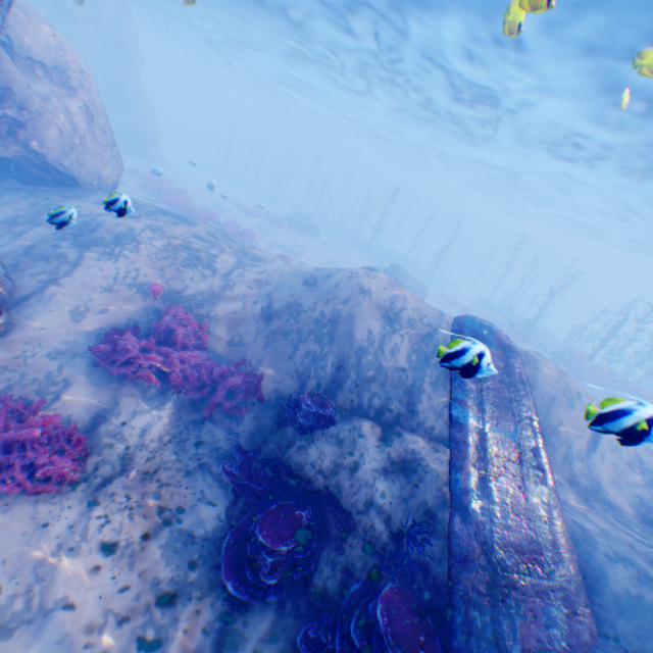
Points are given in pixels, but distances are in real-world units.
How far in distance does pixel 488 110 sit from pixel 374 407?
21.1m

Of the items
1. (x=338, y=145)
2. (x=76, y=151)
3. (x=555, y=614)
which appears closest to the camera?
(x=555, y=614)

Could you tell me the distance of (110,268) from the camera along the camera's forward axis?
8.20 metres

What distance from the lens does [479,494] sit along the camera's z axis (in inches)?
203

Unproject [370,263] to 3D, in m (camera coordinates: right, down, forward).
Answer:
(4.55, -6.43, 33.44)

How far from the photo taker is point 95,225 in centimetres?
955

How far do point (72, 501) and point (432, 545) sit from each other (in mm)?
5559

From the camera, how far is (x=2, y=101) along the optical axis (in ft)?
31.1

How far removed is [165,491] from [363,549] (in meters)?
3.51

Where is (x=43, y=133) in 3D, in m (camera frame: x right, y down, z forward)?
(-9.18, -6.27, 10.59)

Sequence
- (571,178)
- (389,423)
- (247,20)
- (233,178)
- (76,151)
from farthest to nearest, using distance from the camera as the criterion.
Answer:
(233,178) → (571,178) → (247,20) → (76,151) → (389,423)

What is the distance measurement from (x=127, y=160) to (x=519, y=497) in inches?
1439

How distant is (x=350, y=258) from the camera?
3122cm

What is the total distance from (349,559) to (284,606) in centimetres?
118

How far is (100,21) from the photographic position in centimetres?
2934

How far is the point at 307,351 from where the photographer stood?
26.9 feet

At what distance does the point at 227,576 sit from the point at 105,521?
2006mm

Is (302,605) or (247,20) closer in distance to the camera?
(302,605)

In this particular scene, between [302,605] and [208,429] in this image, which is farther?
[208,429]

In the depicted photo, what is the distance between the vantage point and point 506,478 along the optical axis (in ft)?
17.9

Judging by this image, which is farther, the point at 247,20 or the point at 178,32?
the point at 178,32

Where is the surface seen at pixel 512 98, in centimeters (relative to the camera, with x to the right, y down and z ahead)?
(978, -1198, 1716)

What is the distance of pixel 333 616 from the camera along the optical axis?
496 centimetres
